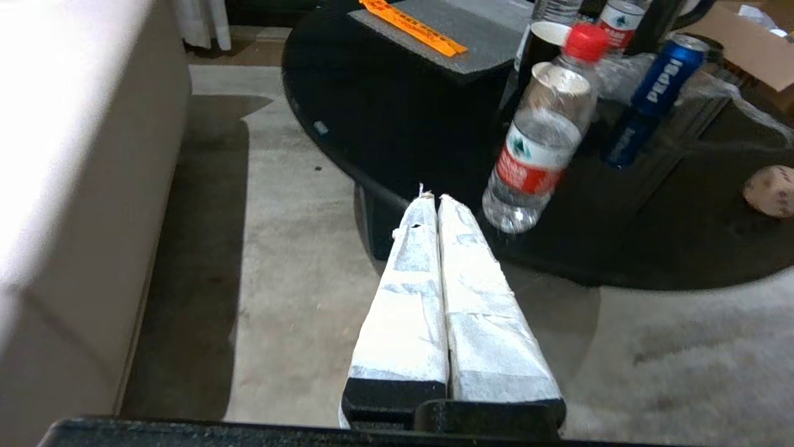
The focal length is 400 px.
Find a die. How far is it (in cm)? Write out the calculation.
Pixel: (771, 190)
Endpoints: (767, 166), (767, 216)
Span in the image = 216 - 166 = 50 px
Actual span ≈ 6.7 cm
Distance = focal length × actual span / span in the image = 400 × 6.7 / 50 = 53.6 cm
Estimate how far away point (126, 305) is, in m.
0.57
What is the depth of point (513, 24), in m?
0.89
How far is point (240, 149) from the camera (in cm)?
114.6
